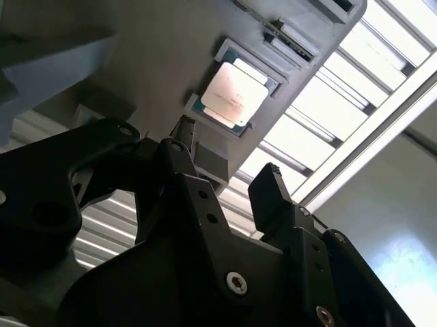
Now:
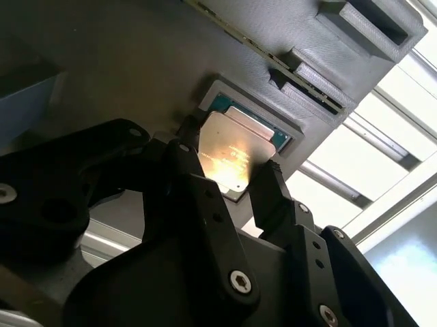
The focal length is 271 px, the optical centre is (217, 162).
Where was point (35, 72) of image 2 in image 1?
[101, 32]
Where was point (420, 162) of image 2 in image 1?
[376, 108]
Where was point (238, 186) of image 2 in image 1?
[241, 121]
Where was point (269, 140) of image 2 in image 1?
[264, 84]
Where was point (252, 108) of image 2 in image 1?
[252, 60]
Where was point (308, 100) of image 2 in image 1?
[289, 50]
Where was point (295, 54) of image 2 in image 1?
[281, 21]
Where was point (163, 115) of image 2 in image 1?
[187, 67]
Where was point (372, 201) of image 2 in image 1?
[343, 142]
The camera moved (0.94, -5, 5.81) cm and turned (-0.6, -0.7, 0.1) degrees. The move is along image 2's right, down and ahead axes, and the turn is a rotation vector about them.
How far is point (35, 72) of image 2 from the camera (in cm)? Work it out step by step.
Match in image 1: (101, 32)
Lens distortion: small
Without the rotation = (101, 32) rotated by (0.6, 0.7, -0.1) degrees = (104, 29)
Disparity in x = 104 - 35 = 69 px
Pixels from centre = 104 - 217 = -113 px
Depth = (focal length × move right - pixels from centre × move ahead) / disparity = (271 × 0.94 - (-113) × 5.81) / 69 = (254.74 - (-656.53)) / 69 = 911.27 / 69 = 13.2 cm
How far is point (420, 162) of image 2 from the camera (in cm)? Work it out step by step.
Match in image 1: (376, 108)
Lens distortion: small
Without the rotation = (376, 108) rotated by (0.6, 0.7, -0.1) degrees = (381, 104)
Disparity in y = 104 - 162 = -58 px
Pixels from centre = 104 - 162 = -58 px
Depth = (focal length × move down - pixels from centre × move ahead) / disparity = (271 × (-5) - (-58) × 5.81) / (-58) = (-1355 - (-336.98)) / (-58) = -1018.02 / (-58) = 17.6 cm
